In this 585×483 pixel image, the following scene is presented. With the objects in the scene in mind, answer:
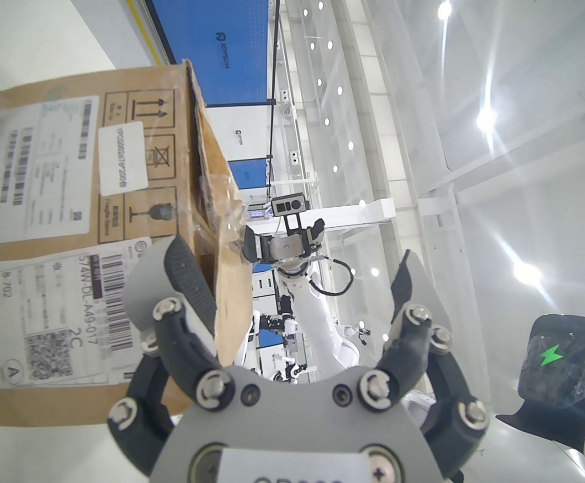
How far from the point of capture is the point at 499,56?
9.806ft

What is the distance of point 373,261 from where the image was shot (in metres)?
6.028

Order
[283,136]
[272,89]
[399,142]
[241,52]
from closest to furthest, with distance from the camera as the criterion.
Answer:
[241,52]
[272,89]
[399,142]
[283,136]

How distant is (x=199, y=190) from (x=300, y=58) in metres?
8.205

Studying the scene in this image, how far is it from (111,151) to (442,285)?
5723 millimetres

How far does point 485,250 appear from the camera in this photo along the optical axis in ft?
12.409

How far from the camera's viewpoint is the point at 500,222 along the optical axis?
348.5cm

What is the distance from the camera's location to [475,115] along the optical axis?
357.3 cm

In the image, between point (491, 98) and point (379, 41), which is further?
point (379, 41)

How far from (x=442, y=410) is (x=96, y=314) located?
170 mm

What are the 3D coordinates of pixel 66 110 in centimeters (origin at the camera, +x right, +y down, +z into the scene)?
(-16.0, -9.0, 13.6)

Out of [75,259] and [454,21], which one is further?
[454,21]

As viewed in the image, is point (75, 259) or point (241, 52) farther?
point (241, 52)

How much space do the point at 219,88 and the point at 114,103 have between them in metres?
2.969

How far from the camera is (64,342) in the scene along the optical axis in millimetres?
114

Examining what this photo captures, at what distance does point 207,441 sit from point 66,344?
0.420 feet

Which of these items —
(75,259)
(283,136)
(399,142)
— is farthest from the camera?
(283,136)

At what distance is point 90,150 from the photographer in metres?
0.134

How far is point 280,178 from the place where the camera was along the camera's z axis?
21.356ft

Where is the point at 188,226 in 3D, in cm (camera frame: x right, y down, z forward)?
(-6.9, -1.0, 13.5)

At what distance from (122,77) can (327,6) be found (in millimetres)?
8371

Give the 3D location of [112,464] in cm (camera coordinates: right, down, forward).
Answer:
(-22.1, 26.2, 22.7)

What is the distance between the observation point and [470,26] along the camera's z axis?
3.262m
